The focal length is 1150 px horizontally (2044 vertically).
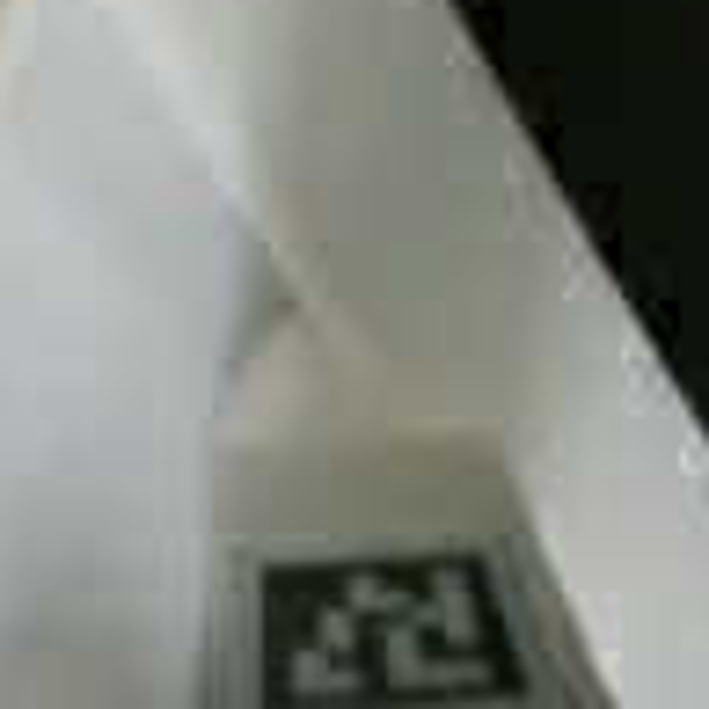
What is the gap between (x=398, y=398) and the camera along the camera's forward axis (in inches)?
5.19

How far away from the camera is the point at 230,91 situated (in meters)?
0.125

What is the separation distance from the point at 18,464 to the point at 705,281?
97mm

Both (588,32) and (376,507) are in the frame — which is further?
(588,32)

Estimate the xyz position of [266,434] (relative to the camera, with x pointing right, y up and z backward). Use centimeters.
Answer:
(-1.1, -0.6, -14.7)

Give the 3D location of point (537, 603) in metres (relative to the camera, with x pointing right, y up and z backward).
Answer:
(0.014, -0.011, -0.090)

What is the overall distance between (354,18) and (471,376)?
1.05 inches

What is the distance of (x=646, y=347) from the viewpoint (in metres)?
0.135

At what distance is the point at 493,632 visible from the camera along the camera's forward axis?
8.6cm

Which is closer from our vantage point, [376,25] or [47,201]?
[376,25]

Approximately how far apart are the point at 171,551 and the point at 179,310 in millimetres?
19

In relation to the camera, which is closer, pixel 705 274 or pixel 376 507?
pixel 376 507

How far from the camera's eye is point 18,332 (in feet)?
0.495

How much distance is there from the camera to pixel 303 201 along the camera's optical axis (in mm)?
127

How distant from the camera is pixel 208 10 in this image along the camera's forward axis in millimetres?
123

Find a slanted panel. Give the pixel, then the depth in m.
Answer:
[537,325], 0.132 m

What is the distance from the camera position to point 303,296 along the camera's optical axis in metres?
0.129
